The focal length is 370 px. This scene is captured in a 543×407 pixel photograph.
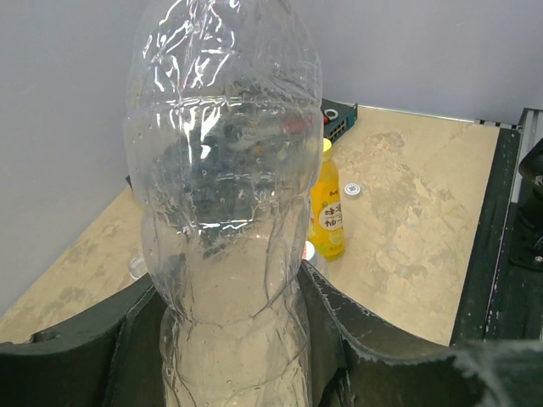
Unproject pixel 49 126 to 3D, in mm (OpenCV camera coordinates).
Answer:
(-406, -141, 651)

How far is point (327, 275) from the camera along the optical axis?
0.597 metres

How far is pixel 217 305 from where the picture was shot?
99 mm

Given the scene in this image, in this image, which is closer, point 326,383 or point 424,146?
point 326,383

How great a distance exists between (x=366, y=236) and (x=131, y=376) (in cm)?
59.3

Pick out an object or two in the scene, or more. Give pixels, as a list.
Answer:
- crumpled clear bottle (224, 153)

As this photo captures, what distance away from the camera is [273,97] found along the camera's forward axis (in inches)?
3.69

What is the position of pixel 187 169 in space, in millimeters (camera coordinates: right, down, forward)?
(-20, -8, 88)

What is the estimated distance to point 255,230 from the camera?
9.6 centimetres

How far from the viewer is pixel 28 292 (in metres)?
0.675

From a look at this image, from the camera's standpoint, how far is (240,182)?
0.092m

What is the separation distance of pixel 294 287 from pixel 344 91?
913 millimetres

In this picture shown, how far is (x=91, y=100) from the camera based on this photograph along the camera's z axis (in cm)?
71.0

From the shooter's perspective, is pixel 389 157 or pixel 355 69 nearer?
pixel 389 157

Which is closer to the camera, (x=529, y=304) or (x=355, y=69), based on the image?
(x=529, y=304)

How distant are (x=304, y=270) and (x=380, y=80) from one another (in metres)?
0.856

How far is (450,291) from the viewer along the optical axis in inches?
21.64

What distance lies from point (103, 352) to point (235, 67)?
6.9 cm
